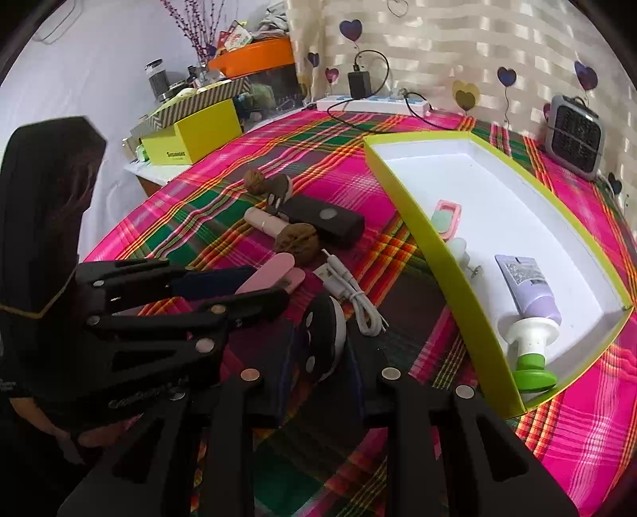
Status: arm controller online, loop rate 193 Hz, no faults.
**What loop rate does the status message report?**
193 Hz

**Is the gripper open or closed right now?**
The gripper is open.

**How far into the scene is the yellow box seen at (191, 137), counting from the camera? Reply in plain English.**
Somewhere near 37.8 centimetres.

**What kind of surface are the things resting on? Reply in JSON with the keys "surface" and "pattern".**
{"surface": "cloth-covered table", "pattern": "plaid"}

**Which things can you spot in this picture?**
Shallow tray, purple tube, white cable, boxes, black adapter, heart decorations

